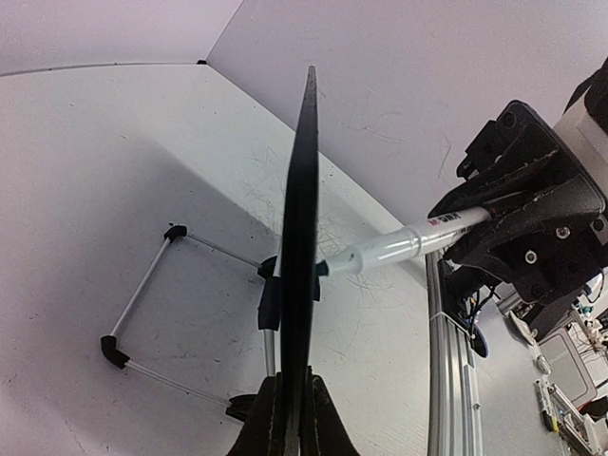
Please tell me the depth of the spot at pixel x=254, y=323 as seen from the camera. 12 inches or so.
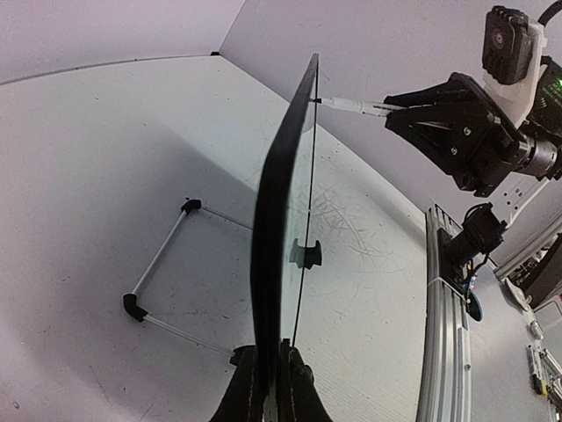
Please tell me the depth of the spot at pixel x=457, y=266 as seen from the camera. 22 inches or so.
